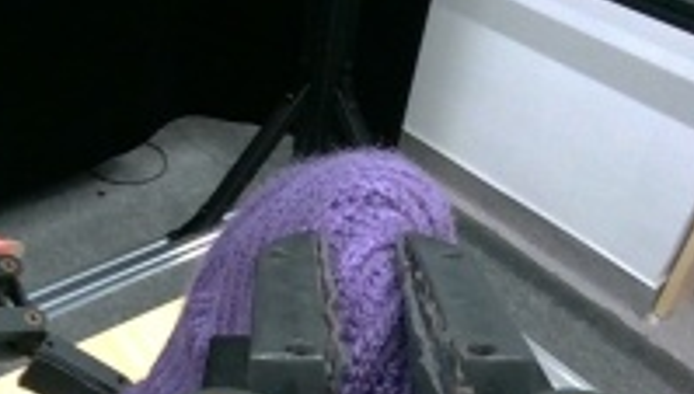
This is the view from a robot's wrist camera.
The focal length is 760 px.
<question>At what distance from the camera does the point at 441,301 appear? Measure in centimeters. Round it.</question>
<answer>Around 9 cm.</answer>
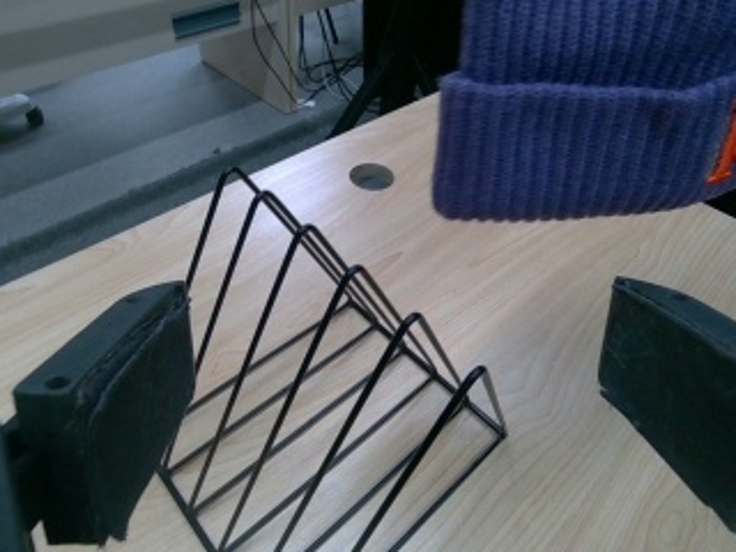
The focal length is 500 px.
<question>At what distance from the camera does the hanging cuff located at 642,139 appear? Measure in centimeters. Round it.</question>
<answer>Around 18 cm.</answer>
